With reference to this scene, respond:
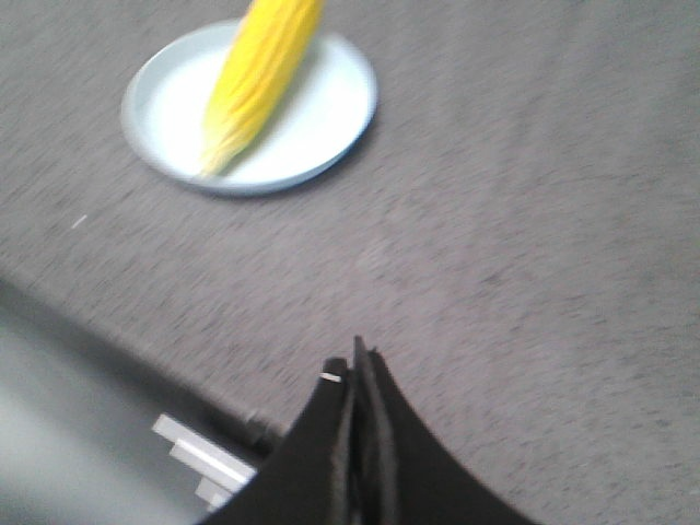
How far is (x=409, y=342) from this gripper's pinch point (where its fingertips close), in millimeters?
207

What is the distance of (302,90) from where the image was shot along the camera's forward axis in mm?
447

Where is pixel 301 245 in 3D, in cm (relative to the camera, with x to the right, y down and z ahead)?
(-3.0, -0.3, 35.8)

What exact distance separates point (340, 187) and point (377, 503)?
329 mm

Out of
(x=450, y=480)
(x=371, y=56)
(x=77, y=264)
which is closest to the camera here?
(x=450, y=480)

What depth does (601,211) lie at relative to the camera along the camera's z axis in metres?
0.39

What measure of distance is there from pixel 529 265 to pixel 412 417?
29.1 cm

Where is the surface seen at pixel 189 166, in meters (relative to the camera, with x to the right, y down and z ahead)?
(-0.111, -0.059, 0.383)

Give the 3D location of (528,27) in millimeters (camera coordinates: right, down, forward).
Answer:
(174, -212, 518)

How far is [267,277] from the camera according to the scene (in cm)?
34.2

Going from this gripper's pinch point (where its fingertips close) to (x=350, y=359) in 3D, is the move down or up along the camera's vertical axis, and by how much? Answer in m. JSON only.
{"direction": "down", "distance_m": 0.031}

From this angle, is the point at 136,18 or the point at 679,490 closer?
the point at 679,490

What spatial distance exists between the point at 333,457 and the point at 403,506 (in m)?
0.01

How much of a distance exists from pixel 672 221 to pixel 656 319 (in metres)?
0.09

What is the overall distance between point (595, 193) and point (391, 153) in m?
0.15

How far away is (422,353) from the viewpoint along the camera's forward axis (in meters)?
0.32

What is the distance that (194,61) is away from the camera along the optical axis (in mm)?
452

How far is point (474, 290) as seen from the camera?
0.34 meters

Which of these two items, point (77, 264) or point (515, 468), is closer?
point (515, 468)

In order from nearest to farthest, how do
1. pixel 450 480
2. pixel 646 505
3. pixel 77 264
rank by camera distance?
pixel 450 480, pixel 646 505, pixel 77 264

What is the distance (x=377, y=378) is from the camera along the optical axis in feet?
0.33

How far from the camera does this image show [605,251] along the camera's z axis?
36.7cm

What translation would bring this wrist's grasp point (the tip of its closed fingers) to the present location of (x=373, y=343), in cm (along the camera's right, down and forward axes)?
(1.3, 2.4, 20.2)

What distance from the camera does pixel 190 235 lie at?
359 millimetres

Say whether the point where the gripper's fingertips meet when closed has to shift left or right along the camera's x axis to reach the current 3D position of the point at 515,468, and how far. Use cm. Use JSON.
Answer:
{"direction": "right", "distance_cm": 8.5}

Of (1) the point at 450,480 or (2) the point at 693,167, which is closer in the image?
(1) the point at 450,480

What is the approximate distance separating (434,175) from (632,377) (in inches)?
7.28
